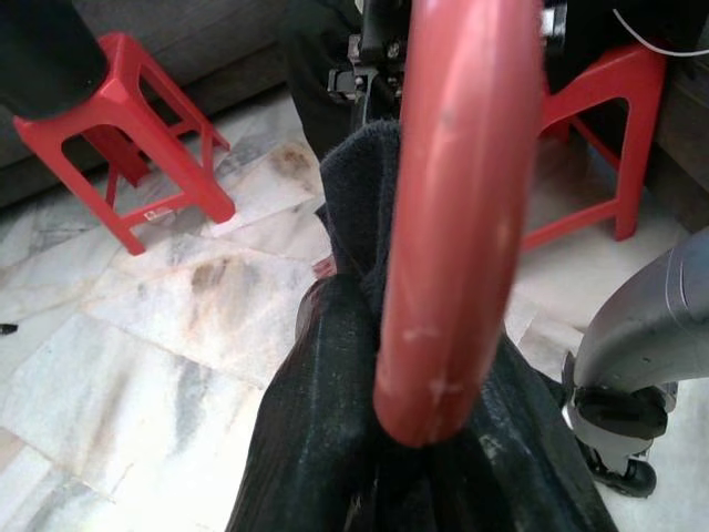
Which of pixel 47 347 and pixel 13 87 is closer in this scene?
pixel 13 87

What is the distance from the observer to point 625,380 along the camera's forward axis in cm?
38.6

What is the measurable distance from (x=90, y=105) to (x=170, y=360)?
1.907ft

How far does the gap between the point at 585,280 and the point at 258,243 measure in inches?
29.75

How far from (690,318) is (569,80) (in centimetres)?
39.9

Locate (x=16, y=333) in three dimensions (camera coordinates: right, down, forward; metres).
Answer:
(-0.927, 0.191, 1.208)

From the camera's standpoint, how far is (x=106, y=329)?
1.128 meters

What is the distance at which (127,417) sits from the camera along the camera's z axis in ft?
3.225

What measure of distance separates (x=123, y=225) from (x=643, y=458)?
121.6 cm

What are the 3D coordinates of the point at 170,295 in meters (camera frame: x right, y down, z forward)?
(-0.475, 0.082, 1.131)

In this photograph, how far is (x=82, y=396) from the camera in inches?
41.10

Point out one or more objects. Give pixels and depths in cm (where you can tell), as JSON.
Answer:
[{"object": "black cloth", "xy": [334, 442]}, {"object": "red bar", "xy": [453, 223], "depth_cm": 5.4}]

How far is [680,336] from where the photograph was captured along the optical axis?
0.309 m

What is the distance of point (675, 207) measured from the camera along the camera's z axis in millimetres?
785

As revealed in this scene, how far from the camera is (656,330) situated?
32.3 cm

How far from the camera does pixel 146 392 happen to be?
1.003m

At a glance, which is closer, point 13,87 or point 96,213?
point 13,87

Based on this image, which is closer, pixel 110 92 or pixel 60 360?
pixel 110 92
